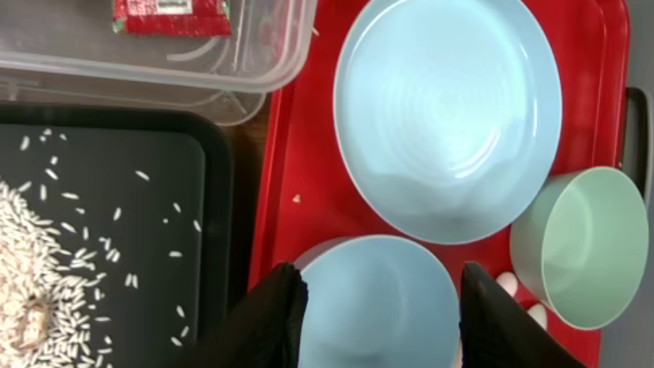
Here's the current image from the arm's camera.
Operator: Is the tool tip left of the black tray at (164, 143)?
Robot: no
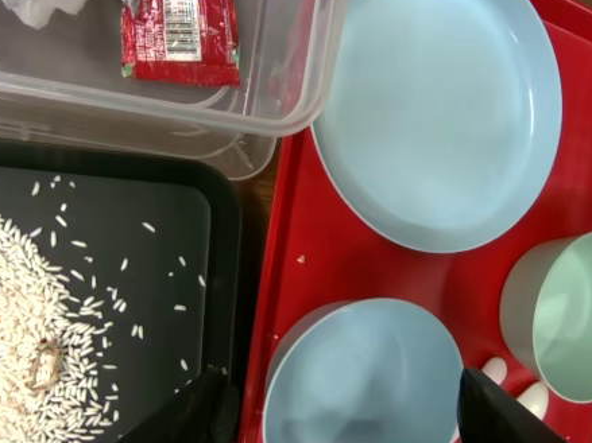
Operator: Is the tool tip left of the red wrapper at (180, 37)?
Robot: no
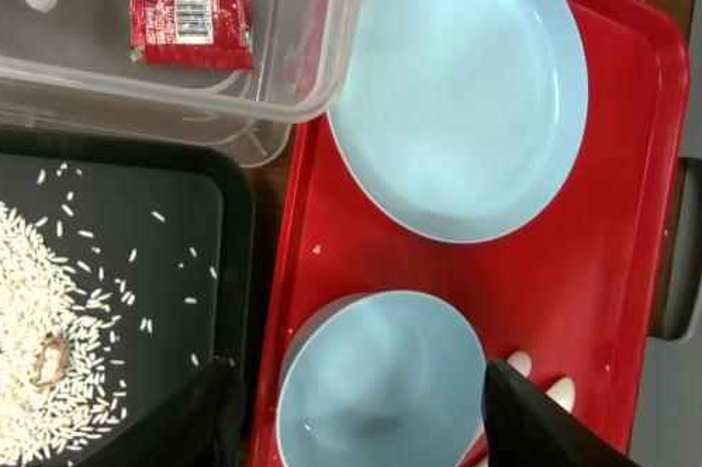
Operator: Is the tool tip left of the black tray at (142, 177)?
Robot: no
